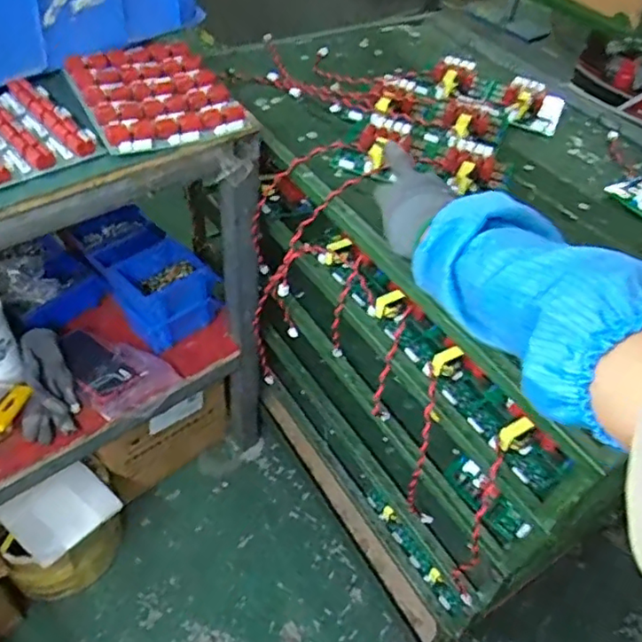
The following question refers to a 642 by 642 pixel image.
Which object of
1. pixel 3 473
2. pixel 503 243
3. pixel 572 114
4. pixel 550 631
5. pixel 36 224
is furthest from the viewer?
pixel 550 631

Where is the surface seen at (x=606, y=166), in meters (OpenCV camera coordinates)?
(0.400, -0.217, 0.832)

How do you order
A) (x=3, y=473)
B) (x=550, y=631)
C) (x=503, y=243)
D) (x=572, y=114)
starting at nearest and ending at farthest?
(x=503, y=243)
(x=3, y=473)
(x=572, y=114)
(x=550, y=631)

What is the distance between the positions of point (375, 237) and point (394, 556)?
0.53 metres

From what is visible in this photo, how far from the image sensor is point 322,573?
1.08m

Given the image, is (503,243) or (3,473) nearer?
(503,243)

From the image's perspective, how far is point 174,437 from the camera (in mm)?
1118

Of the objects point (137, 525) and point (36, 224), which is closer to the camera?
point (36, 224)

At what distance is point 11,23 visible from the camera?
2.211 feet

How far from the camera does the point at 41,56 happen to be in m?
0.72

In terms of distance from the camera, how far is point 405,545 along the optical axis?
3.007 ft

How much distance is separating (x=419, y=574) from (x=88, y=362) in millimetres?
603

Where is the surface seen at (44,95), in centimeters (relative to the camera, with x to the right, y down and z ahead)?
(-31.5, -25.7, 67.5)

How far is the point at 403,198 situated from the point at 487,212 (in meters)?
0.13

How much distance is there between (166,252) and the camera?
3.178ft

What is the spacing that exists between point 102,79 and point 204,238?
1.477 ft

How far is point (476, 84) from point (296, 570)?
2.936 feet

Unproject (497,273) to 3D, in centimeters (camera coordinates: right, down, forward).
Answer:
(12.0, -3.2, 40.1)

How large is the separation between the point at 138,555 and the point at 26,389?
16.32 inches

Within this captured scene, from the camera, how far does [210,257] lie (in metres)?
1.16

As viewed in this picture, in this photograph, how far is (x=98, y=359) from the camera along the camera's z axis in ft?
3.05

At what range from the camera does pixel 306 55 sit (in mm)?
965

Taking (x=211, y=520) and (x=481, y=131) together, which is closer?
(x=481, y=131)
